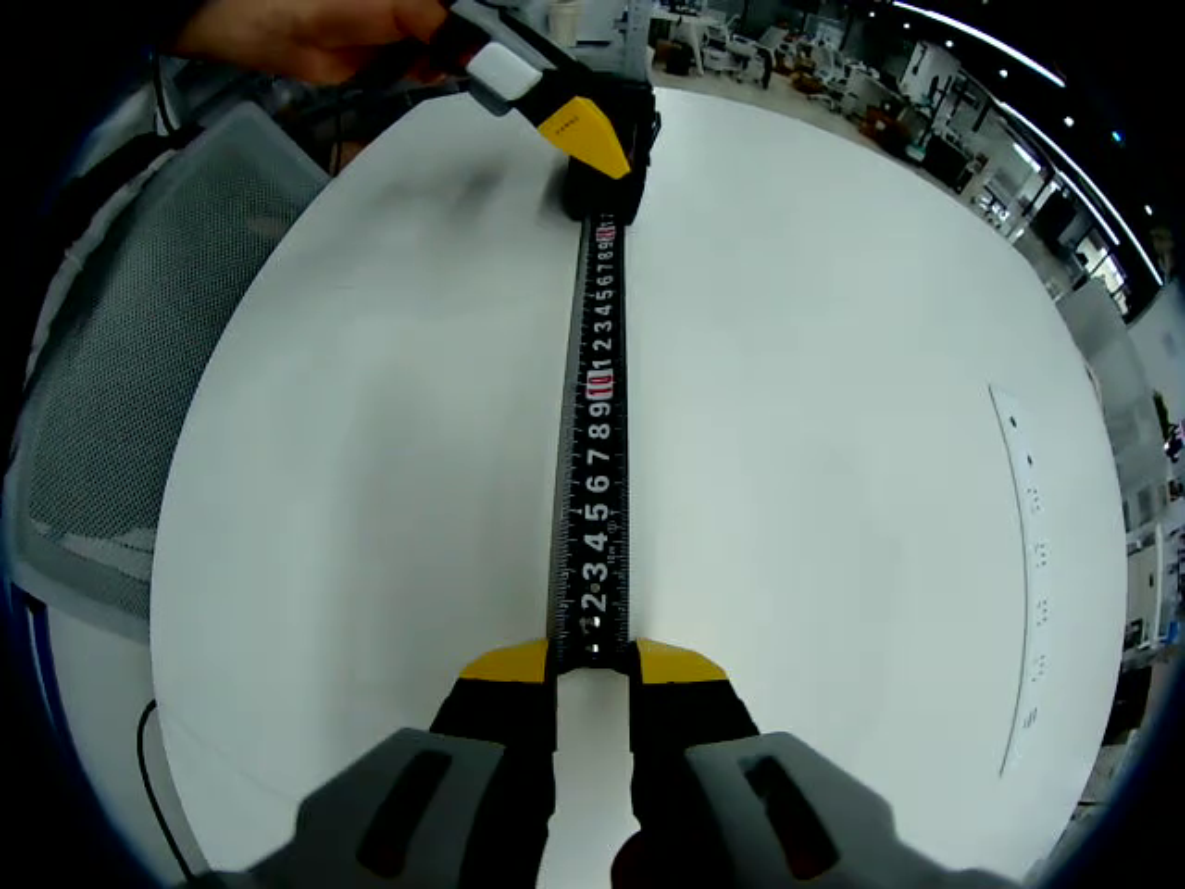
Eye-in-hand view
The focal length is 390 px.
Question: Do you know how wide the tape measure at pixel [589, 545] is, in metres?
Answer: 0.024 metres

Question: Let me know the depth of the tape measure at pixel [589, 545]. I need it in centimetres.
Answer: 12.5 centimetres

